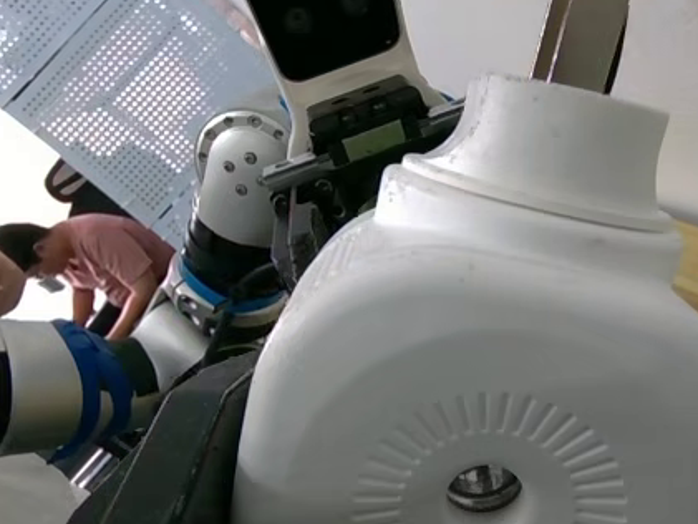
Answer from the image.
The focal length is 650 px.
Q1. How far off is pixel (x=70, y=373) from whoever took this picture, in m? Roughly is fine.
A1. 0.32 m

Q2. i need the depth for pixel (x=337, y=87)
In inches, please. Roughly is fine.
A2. 8 in

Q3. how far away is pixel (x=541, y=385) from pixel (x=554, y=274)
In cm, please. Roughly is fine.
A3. 1 cm

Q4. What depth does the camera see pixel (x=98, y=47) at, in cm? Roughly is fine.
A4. 132 cm

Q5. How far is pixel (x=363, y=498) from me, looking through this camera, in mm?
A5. 68 mm

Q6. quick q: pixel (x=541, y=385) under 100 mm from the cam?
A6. Yes

